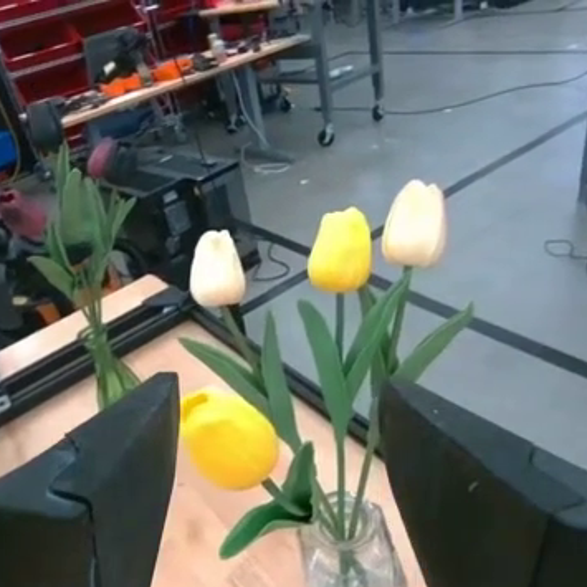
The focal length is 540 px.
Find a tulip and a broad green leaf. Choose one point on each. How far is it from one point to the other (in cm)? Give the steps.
Tulip: pixel (227, 432), depth ≈ 19.6 cm
Broad green leaf: pixel (283, 414), depth ≈ 33.1 cm
Offset across the image ≈ 4.0 cm
Depth offset = 33.1 - 19.6 = 13.5 cm
Distance = √(offset across the image² + depth offset²) = √(4.0² + 13.5²) = 14.1 cm
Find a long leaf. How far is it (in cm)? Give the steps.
Location: (235, 374)
Edges: (192, 339), (266, 402)
Span in pixels = √((266 - 192)² + (402 - 339)²) = 97 px
True span ≈ 6.0 cm
Distance from the camera = focal length × true span / span in pixels = 540 × 6.0 / 97 = 33.4 cm
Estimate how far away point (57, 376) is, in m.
0.75
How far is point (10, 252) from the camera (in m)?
0.53
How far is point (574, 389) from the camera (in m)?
1.61
